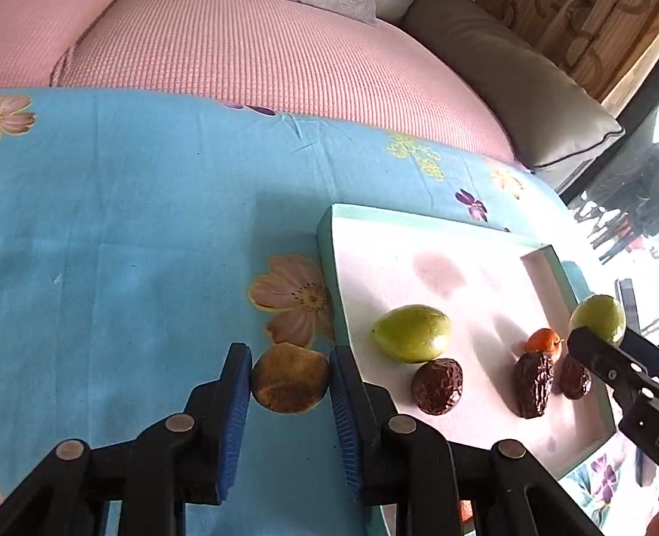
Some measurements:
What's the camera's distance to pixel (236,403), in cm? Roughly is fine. ~9 centimetres.
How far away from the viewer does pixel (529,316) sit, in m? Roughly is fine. ~0.34 metres.
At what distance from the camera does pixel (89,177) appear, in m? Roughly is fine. ~0.22 metres.
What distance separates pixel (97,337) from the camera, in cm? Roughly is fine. ~17 centimetres.
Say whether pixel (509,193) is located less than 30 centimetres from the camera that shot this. No.
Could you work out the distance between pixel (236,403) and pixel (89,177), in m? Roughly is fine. ~0.22 metres.
